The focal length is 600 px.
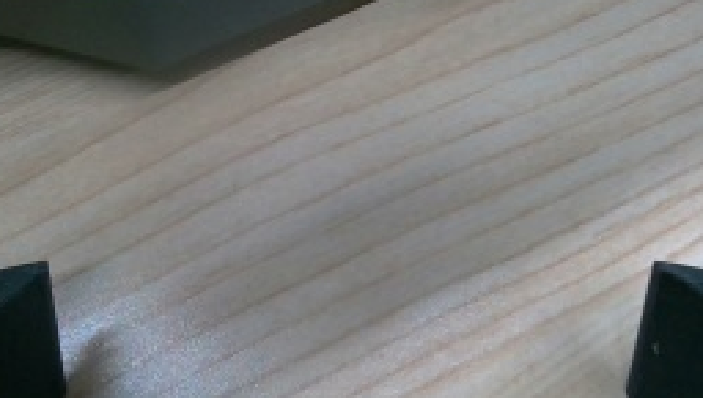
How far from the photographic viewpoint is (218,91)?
0.175 meters

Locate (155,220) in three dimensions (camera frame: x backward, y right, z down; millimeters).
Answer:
(-148, -50, 6)

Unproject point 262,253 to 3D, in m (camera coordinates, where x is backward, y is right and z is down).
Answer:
(-0.145, -0.022, 0.014)

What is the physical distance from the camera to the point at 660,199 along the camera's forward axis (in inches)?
6.44

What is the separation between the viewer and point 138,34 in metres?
0.154

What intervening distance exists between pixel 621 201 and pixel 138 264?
12.4cm

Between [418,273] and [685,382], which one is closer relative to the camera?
[685,382]

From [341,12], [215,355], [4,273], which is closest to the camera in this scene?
[4,273]

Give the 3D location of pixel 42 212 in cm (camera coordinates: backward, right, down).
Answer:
(-14.7, -8.1, 0.3)

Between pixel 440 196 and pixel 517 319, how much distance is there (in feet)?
0.123

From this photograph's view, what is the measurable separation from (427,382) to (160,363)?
0.059 meters

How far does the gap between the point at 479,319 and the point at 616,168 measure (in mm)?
61

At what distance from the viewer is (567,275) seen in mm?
148

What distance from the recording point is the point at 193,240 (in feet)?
0.478

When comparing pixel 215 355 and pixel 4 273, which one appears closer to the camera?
pixel 4 273

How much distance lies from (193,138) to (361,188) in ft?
0.160

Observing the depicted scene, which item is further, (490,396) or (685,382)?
(490,396)

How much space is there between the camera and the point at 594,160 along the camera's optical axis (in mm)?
170

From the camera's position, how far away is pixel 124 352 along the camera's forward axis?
123 mm

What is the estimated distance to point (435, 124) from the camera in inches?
6.79

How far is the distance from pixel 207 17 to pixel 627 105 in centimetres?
12.0

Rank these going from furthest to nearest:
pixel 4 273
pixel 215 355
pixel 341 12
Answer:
pixel 341 12 → pixel 215 355 → pixel 4 273

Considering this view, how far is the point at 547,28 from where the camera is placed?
200 mm
